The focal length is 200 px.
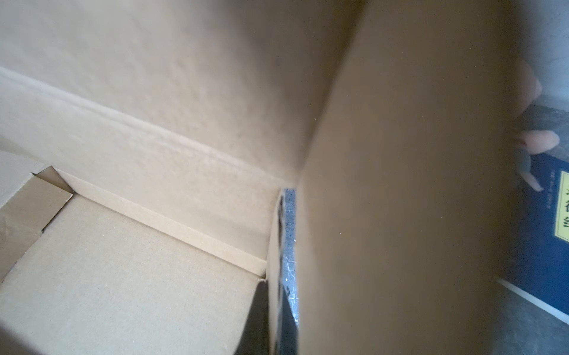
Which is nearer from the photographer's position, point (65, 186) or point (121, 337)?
point (121, 337)

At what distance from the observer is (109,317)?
21.3 cm

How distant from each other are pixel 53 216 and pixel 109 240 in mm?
78

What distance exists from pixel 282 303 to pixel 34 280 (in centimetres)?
31.7

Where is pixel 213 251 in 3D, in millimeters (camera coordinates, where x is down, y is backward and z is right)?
(77, -225, -66)

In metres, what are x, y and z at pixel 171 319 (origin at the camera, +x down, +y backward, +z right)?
(0.141, -0.212, -0.106)

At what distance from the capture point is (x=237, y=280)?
226mm

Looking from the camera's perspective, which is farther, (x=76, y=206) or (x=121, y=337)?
(x=76, y=206)

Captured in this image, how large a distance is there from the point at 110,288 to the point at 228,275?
13.1cm

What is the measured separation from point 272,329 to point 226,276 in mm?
178

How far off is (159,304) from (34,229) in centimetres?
17.5

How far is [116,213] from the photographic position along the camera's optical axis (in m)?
0.251

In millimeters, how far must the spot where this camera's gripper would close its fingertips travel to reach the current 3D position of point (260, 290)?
13

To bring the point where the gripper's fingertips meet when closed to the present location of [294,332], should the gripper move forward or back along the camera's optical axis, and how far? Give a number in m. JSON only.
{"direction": "back", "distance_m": 0.031}

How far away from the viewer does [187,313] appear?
0.703ft

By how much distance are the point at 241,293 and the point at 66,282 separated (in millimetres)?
199

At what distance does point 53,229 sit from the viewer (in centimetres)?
24.4

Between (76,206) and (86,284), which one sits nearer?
(86,284)

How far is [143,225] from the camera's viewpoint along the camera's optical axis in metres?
0.245

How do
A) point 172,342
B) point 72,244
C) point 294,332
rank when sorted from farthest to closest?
1. point 72,244
2. point 172,342
3. point 294,332

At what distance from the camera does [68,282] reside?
0.225m

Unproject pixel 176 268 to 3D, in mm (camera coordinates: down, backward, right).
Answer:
(98, -229, -109)

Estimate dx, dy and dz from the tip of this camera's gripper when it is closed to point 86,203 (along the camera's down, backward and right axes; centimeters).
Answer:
(-2.0, -16.1, -23.5)

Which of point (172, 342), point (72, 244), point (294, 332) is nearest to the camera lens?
point (294, 332)

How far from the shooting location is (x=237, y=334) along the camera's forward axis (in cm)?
20.9

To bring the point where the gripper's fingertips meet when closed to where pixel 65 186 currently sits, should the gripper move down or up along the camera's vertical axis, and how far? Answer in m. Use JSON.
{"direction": "up", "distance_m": 0.041}

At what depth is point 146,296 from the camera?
219 mm
